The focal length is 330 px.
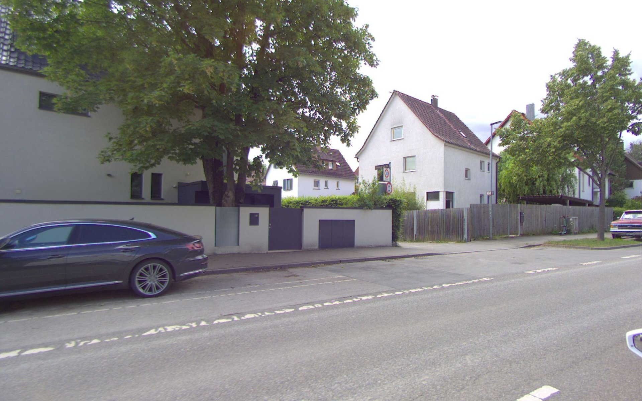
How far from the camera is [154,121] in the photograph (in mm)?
7667

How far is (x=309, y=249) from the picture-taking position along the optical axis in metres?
12.0

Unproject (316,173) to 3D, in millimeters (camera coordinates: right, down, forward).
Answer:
(-877, -3372, 39020)

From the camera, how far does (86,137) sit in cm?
1305

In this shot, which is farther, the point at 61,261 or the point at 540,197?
the point at 540,197

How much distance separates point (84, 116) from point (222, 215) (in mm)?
7297

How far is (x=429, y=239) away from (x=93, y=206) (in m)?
16.2

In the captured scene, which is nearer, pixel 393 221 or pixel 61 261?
pixel 61 261

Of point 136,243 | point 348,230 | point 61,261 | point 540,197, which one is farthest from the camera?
point 540,197

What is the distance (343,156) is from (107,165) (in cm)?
3356

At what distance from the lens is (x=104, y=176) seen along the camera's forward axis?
1342 cm

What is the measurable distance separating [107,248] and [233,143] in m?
4.11

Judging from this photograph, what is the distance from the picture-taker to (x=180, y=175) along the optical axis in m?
15.4

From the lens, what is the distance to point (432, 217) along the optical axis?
19.4 metres

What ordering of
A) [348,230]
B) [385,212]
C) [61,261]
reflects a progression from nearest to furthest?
[61,261] < [348,230] < [385,212]

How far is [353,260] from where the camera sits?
10.2 m

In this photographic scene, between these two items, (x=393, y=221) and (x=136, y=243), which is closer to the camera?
(x=136, y=243)

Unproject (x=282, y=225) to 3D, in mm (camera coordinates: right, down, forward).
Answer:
(-1526, 779, 12137)

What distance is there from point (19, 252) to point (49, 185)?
9.37 m

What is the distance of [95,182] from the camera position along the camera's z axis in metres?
13.2

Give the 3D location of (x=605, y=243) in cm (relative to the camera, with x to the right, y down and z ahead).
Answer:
(1259, 173, 1469)

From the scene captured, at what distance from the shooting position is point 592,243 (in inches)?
577

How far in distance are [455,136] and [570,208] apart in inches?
373
